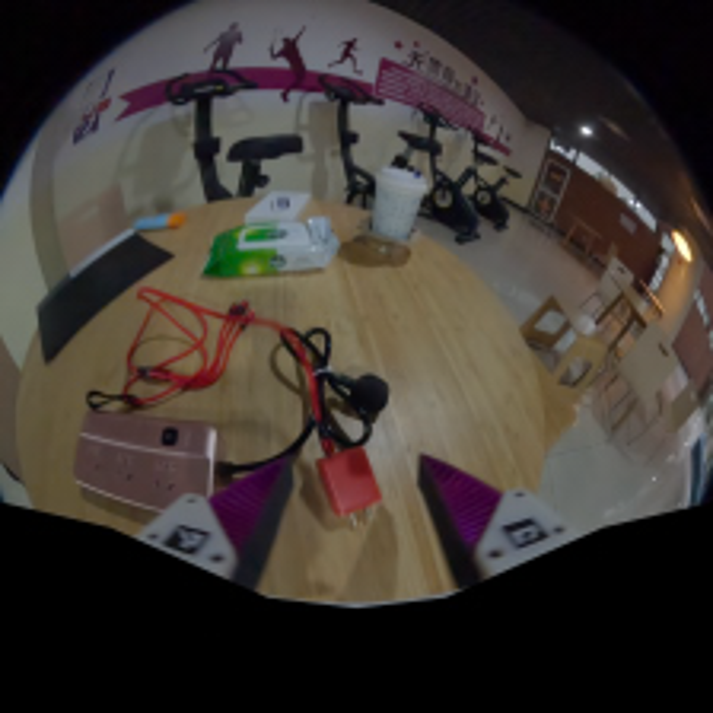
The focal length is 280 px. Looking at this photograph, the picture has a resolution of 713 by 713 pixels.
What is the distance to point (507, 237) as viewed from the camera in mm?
3362

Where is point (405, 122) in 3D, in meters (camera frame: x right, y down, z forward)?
(0.523, -2.487, 2.132)

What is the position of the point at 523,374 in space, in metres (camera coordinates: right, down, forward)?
(0.235, 0.026, 0.342)

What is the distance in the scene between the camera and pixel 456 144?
114.44 inches

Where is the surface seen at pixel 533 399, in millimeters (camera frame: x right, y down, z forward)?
(235, 58, 314)

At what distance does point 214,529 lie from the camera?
0.258 feet

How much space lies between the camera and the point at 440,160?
298.0cm

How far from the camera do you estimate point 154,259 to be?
0.377m

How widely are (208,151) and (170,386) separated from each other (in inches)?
54.73

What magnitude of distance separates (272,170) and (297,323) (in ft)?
6.804

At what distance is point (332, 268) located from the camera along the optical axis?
1.392 ft

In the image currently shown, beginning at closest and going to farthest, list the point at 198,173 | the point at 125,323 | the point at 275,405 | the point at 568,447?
the point at 275,405, the point at 125,323, the point at 568,447, the point at 198,173

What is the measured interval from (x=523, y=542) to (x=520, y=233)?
5.007 m

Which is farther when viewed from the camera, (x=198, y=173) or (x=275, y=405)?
(x=198, y=173)

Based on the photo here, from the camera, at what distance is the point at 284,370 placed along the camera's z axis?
0.283 m

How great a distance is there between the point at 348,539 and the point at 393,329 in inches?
9.90

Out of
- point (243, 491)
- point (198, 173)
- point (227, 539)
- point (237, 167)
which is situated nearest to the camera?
point (227, 539)

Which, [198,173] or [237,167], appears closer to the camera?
[198,173]

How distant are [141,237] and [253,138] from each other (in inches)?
23.23

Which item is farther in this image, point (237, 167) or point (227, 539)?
point (237, 167)

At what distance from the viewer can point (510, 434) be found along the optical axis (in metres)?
0.273

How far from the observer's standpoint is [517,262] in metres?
2.772

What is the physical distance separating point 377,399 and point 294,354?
0.098 metres
